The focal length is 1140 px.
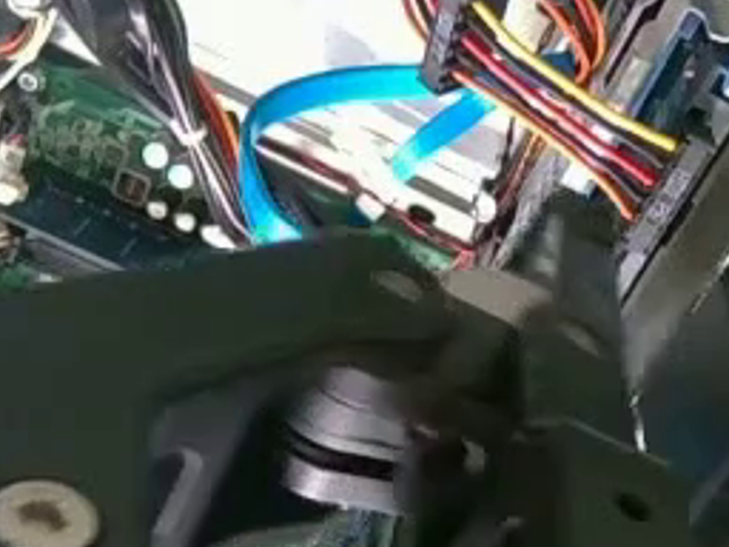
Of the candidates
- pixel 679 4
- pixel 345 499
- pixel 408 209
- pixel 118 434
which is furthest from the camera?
pixel 408 209

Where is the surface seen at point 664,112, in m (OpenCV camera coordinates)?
(0.055, -0.030, 0.204)

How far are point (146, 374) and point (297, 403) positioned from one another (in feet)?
0.064

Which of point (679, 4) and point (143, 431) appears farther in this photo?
point (679, 4)

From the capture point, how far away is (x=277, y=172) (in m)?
0.322

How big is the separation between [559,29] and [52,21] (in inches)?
6.51

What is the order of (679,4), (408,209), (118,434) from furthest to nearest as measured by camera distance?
(408,209) > (679,4) > (118,434)

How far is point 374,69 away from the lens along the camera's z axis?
0.237 metres

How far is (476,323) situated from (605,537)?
38 millimetres

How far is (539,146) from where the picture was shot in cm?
27.5

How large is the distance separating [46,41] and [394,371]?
29.9 centimetres

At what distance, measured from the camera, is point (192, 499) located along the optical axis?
0.325ft

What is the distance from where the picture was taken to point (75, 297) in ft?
0.304

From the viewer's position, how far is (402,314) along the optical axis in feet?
0.358

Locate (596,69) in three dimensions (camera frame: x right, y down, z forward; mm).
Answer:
(53, -46, 256)

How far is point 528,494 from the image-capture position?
0.092 m

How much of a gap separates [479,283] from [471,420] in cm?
1.8

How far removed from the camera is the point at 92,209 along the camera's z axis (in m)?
0.379

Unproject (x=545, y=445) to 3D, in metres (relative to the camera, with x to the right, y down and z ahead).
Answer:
(0.015, 0.015, 0.094)

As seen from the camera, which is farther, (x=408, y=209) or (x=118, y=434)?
(x=408, y=209)

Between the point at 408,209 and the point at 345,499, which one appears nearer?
the point at 345,499

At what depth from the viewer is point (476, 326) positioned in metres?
0.117

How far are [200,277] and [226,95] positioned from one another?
282 millimetres
